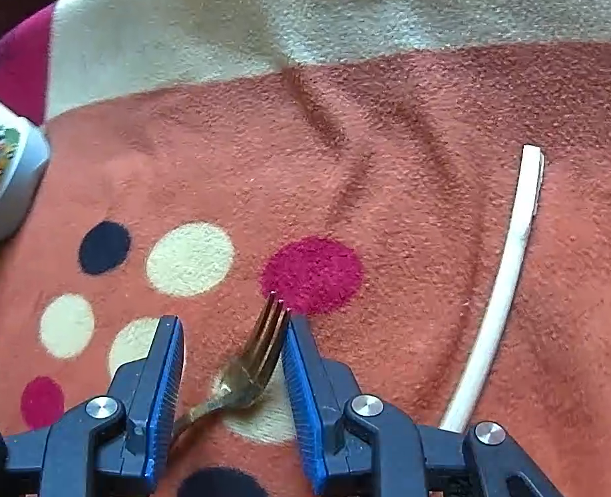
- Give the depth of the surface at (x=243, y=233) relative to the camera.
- I'd estimate 15 cm.
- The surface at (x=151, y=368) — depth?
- 9 cm from the camera.
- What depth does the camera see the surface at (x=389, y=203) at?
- 14 cm from the camera.
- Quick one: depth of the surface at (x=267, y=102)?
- I'd say 17 cm.
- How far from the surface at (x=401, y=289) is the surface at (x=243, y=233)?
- About 6 cm.
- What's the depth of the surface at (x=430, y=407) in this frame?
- The surface at (x=430, y=407) sits about 11 cm away.
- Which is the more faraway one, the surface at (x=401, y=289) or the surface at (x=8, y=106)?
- The surface at (x=8, y=106), it's more distant.
